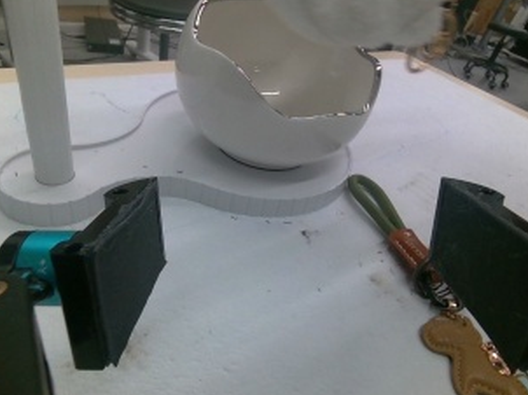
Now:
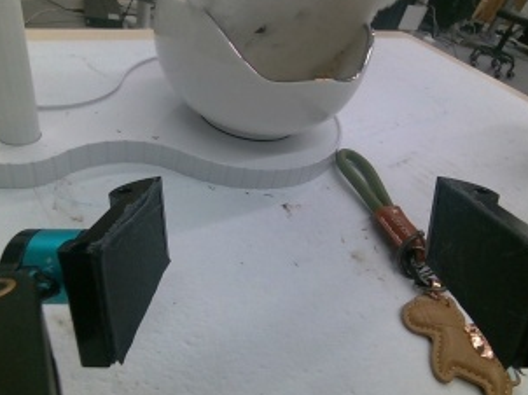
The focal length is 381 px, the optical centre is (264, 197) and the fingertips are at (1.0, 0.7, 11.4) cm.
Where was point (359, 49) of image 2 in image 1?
[368, 83]
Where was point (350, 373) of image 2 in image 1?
[378, 393]
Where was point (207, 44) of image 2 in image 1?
[227, 82]
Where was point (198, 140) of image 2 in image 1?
[219, 173]
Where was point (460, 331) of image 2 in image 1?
[478, 349]
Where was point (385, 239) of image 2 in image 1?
[401, 262]
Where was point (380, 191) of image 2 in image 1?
[392, 214]
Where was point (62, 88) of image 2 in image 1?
[86, 126]
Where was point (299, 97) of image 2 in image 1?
[313, 128]
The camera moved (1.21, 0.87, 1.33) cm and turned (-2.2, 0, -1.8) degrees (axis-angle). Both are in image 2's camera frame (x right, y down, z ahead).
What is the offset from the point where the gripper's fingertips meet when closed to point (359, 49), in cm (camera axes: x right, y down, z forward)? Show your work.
Match in image 1: (368, 83)
Lens distortion: small
With the camera's turn undone = (368, 83) rotated by (2.2, 0, 1.8) degrees = (373, 70)
Shift in y = 70 − 49 = 21 px
Pixels from centre = 70 − 197 = -127 px
Depth = (focal length × move down − pixels from centre × move ahead) ÷ shift = (381 × 0.87 − (-127) × 1.33) ÷ 21 = (331.47 − (-168.91)) ÷ 21 = 500.38 ÷ 21 = 23.8 cm
Right of the camera = (x − centre x) × depth ÷ focal length = (359 − 264) × 23.8 ÷ 381 = 5.9 cm
Down from the camera = (y − centre y) × depth ÷ focal length = (49 − 197) × 23.8 ÷ 381 = -9.2 cm
From the fingertips = (right, down, depth) − fingertips = (5.9, -9.2, 23.8) − (1.0, 0.7, 11.4) = (4.9, -9.9, 12.4) cm
Between the fingers? no
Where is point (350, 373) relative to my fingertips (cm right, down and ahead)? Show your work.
Match in image 1: (378, 393)
Lens distortion: small
With the camera's turn undone = (378, 393) rotated by (2.2, 0, 1.8) degrees = (370, 378)
Shift in x = 370 − 350 = 20 px
Pixels from centre = 370 − 264 = 106 px
Depth = (focal length × move right − pixels from centre × move ahead) ÷ shift = (381 × 1.21 − 106 × 1.33) ÷ 20 = (461.01 − 140.98) ÷ 20 = 320.03 ÷ 20 = 16.0 cm
Right of the camera = (x − centre x) × depth ÷ focal length = (350 − 264) × 16.0 ÷ 381 = 3.6 cm
Down from the camera = (y − centre y) × depth ÷ focal length = (373 − 197) × 16.0 ÷ 381 = 7.4 cm
From the fingertips = (right, down, depth) − fingertips = (3.6, 7.4, 16.0) − (1.0, 0.7, 11.4) = (2.6, 6.7, 4.6) cm
Between the fingers? no
